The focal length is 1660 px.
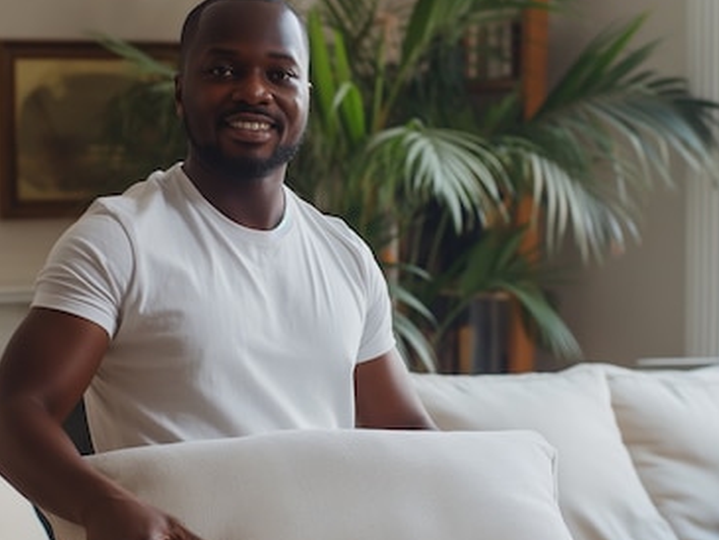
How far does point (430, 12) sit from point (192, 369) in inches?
117

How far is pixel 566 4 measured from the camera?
16.1 feet

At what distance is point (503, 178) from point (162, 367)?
2847mm

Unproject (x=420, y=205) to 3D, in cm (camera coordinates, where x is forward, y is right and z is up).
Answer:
(462, 17, 18)

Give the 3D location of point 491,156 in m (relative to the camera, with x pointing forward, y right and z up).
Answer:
(4.09, 0.32, 0.28)

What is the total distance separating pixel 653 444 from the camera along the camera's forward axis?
3366mm

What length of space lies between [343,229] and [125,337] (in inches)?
12.2

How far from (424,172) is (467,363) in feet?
3.82

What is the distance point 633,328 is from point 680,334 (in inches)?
8.0

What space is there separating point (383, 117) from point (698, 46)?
880 millimetres

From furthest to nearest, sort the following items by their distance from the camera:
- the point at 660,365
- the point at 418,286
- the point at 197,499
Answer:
1. the point at 418,286
2. the point at 660,365
3. the point at 197,499

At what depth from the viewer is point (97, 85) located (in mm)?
5213

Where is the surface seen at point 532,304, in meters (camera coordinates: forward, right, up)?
(4.47, 0.46, -0.09)

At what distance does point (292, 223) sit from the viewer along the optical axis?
1590 mm

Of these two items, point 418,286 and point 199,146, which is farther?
point 418,286

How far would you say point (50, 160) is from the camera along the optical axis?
5187 mm

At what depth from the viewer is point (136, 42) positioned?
208 inches

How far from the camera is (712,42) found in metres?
4.51

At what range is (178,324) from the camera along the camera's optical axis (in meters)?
1.45

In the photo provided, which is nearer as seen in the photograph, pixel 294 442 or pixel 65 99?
pixel 294 442

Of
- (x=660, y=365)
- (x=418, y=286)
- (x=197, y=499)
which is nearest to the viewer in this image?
(x=197, y=499)

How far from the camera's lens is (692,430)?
3.38m
